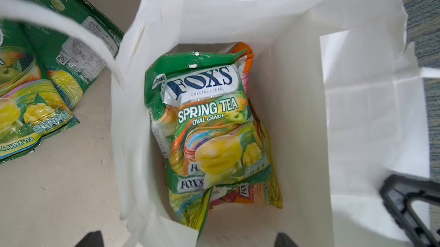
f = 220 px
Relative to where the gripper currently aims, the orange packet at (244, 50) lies 55 mm right and 44 mm up.
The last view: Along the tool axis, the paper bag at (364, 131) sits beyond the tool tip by 69 mm.
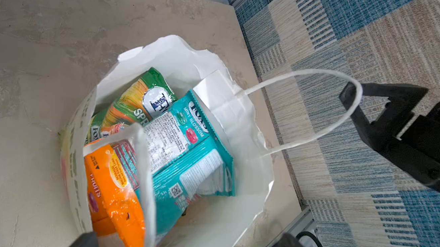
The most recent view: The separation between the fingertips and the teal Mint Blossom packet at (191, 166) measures 191 mm.
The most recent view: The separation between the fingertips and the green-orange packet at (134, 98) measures 206 mm.
